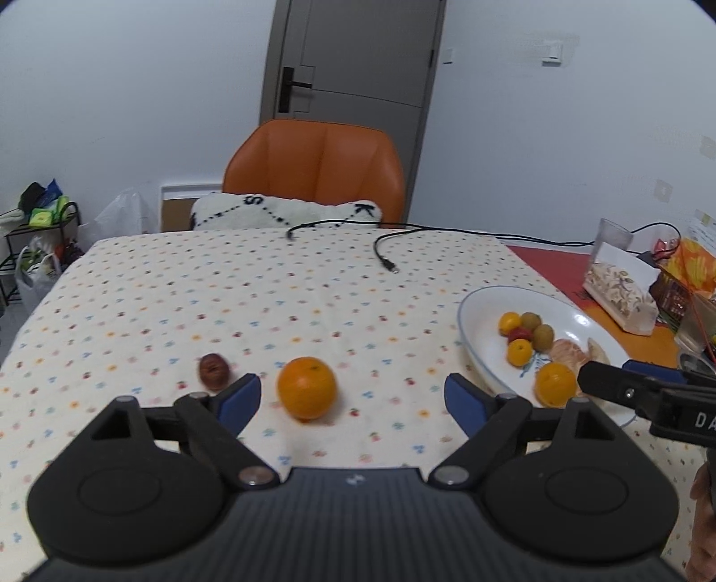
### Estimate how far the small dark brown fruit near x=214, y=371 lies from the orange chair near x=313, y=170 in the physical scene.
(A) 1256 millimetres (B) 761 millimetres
B

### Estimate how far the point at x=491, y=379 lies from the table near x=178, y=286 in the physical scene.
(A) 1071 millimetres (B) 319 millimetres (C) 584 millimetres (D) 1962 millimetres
B

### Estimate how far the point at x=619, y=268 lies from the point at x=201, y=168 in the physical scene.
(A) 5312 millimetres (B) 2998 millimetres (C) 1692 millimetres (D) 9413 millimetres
C

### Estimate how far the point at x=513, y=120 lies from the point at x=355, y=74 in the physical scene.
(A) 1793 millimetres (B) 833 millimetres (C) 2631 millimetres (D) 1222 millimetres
B

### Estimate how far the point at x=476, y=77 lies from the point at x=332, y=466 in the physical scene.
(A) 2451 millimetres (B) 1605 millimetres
B

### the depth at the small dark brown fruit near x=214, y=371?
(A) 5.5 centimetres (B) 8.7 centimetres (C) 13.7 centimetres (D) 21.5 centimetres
D

